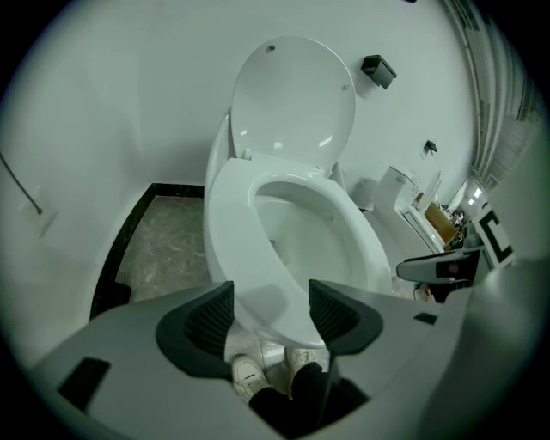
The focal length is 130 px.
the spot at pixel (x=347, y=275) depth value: 273 mm
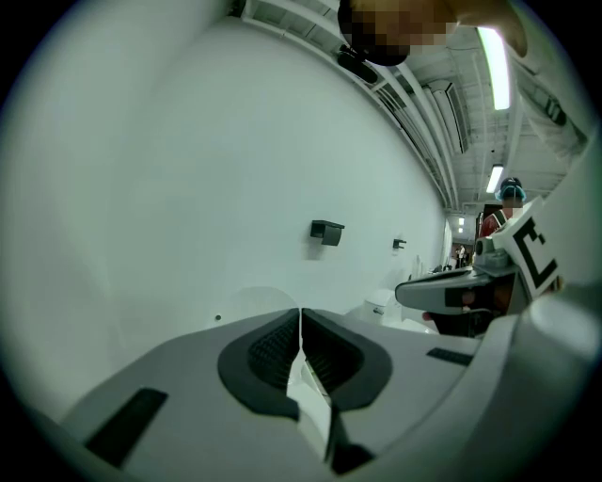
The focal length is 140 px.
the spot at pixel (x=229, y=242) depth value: 620 mm
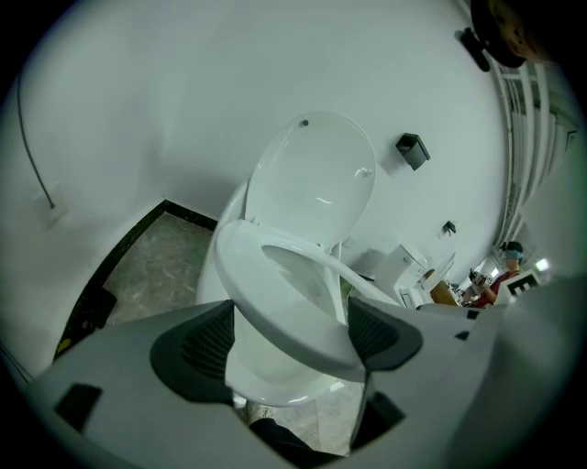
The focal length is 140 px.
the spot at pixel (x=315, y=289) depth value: 440 mm
